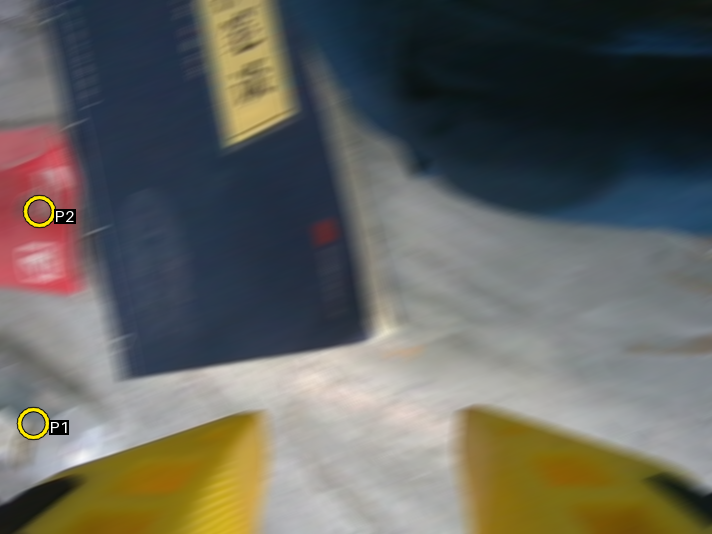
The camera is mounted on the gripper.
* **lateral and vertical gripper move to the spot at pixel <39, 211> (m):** left 0.156 / up 0.005
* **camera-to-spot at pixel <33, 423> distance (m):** 0.207
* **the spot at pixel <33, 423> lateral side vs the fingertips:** left
